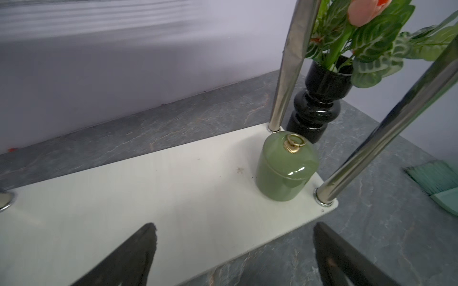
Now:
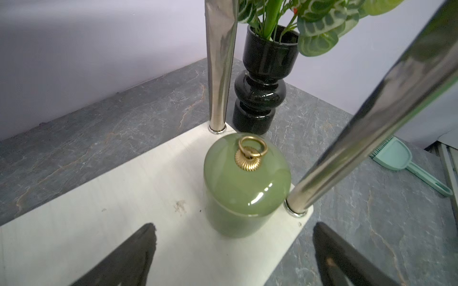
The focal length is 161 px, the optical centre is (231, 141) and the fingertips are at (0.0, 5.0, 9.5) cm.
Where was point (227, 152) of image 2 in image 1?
[278, 140]
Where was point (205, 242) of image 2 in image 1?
[252, 195]
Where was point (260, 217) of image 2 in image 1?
[291, 187]
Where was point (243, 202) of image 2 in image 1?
[283, 169]
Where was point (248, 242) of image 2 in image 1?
[279, 206]
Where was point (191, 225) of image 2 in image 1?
[245, 183]
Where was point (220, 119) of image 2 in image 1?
[277, 123]
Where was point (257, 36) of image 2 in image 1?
[320, 65]
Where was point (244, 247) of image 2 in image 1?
[276, 207]
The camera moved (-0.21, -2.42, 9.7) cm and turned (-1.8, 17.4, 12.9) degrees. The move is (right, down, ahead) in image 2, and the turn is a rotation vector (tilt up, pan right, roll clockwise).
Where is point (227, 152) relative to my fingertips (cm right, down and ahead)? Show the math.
Match in image 1: (278, 140)
Lens distortion: small
Corrected for the turn = (278, 140) rotated by (1.8, -17.4, -12.9) degrees = (226, 130)
Parallax in y = 130 − 152 = -22 px
Pixels from centre = 130 − 141 = -11 px
Depth = (focal length × move down − pixels from centre × move ahead) / parallax = (161 × (-2.42) − (-11) × 9.7) / (-22) = (-389.62 − (-106.7)) / (-22) = -282.92 / (-22) = 12.9 cm
Right of the camera = (x − centre x) × depth / focal length = (227 − 231) × 12.9 / 161 = -0.3 cm
Down from the camera = (y − centre y) × depth / focal length = (152 − 141) × 12.9 / 161 = 0.9 cm
Offset = (right, down, depth) − fingertips = (-0.3, 0.9, 12.9) − (0.0, 5.0, 9.5) = (-0.3, -4.1, 3.4) cm
Between the fingers? no
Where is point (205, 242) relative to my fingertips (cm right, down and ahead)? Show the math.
Match in image 1: (252, 195)
Lens distortion: small
Corrected for the turn = (252, 195) rotated by (1.8, -17.4, -12.9) degrees = (214, 189)
Parallax in y = 189 − 242 = -53 px
Pixels from centre = 189 − 141 = 48 px
Depth = (focal length × move down − pixels from centre × move ahead) / parallax = (161 × (-2.42) − 48 × 9.7) / (-53) = (-389.62 − 465.6) / (-53) = -855.22 / (-53) = 16.1 cm
Right of the camera ≈ -2.6 cm
Down from the camera ≈ 9.5 cm
Offset = (right, down, depth) − fingertips = (-2.6, 9.5, 16.1) − (0.0, 5.0, 9.5) = (-2.6, 4.5, 6.6) cm
Between the fingers? no
